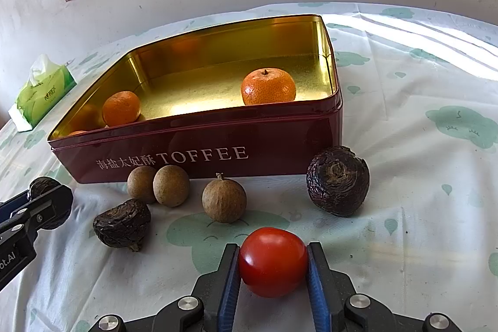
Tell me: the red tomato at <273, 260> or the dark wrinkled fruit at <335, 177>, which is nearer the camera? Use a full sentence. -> The red tomato at <273, 260> and the dark wrinkled fruit at <335, 177> differ in depth, and the closer of them is the red tomato.
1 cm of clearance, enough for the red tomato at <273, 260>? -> no
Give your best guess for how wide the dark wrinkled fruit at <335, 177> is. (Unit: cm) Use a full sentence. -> The width across the dark wrinkled fruit at <335, 177> works out to 3 cm.
